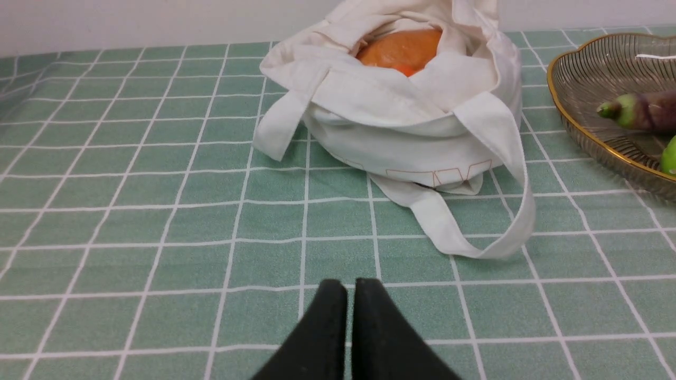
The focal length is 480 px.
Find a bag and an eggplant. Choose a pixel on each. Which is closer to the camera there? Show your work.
Bag: pixel (411, 121), depth ≈ 29.4 cm
Eggplant: pixel (641, 110), depth ≈ 36.9 cm
Depths: 29.4 < 36.9
Closer to the camera: bag
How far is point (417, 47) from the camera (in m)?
0.36
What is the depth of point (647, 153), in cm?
38.1
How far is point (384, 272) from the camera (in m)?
0.30
